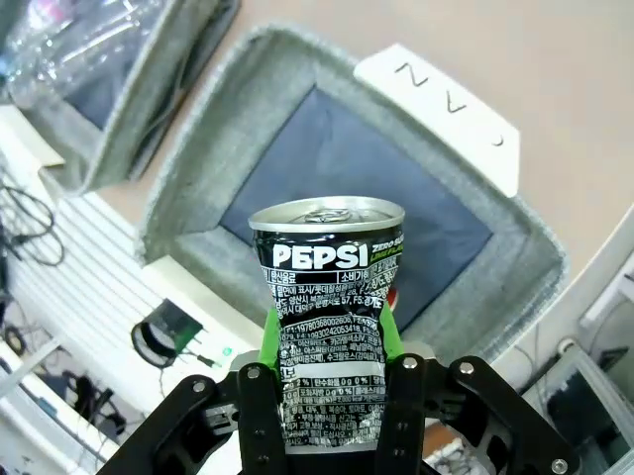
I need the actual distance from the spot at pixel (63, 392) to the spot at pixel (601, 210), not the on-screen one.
96.4 centimetres
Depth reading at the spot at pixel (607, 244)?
106.3 centimetres
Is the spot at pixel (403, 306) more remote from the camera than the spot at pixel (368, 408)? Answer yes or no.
yes
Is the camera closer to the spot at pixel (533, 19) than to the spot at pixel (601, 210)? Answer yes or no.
yes
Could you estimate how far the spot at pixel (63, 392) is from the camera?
59.8 centimetres
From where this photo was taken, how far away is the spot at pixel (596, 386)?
91.7 centimetres
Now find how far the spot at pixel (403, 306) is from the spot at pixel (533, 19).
31.2 centimetres
